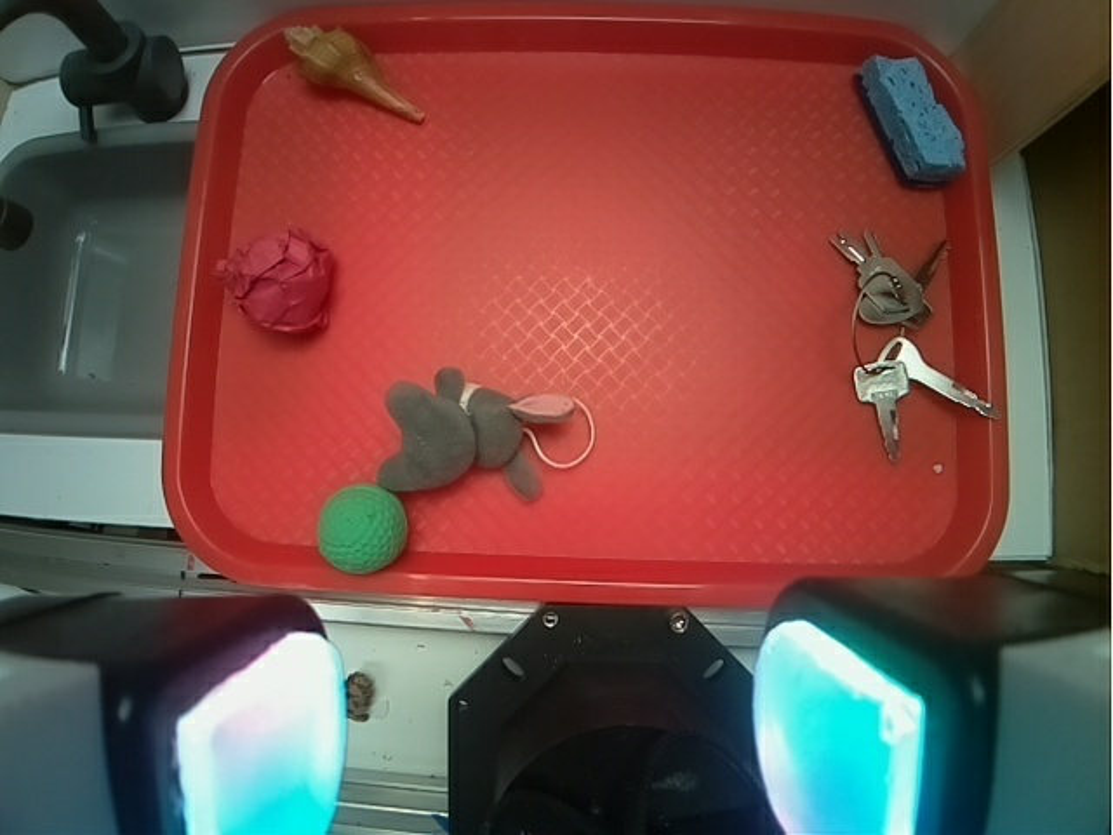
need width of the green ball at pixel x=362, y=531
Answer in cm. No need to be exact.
Approximately 4 centimetres.

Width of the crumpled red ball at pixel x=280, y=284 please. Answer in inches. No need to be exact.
It's about 2 inches across.

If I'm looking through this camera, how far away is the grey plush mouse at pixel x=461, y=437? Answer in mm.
Its depth is about 272 millimetres.

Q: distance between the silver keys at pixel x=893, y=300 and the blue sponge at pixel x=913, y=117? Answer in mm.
Somewhere around 96 millimetres.

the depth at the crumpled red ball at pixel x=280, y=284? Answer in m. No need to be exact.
It's 0.27 metres away.

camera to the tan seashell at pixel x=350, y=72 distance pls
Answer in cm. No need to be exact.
29 centimetres from the camera.

